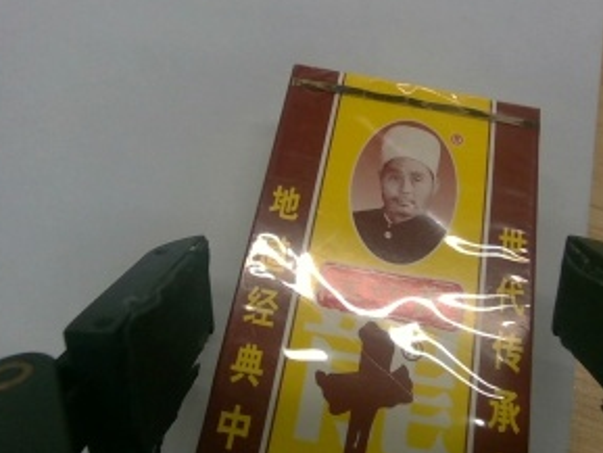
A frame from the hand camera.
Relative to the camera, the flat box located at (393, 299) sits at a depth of 9 centimetres.
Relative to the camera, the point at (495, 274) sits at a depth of 9 centimetres.
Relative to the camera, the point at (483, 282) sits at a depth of 9 centimetres.
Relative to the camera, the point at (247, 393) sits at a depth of 8 centimetres.
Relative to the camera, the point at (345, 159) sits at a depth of 10 centimetres.
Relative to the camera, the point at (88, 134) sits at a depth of 13 centimetres.
